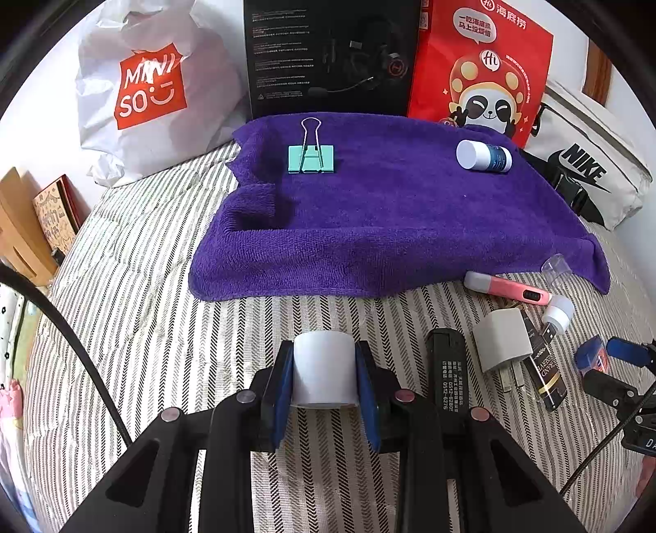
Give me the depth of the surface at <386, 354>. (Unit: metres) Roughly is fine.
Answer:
0.13
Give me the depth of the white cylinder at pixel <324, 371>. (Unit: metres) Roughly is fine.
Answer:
0.10
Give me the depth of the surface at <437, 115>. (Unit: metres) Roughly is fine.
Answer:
0.26
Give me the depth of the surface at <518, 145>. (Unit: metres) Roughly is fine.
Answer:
0.28
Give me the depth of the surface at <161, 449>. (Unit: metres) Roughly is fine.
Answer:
0.05
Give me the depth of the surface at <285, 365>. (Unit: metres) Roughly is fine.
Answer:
0.10
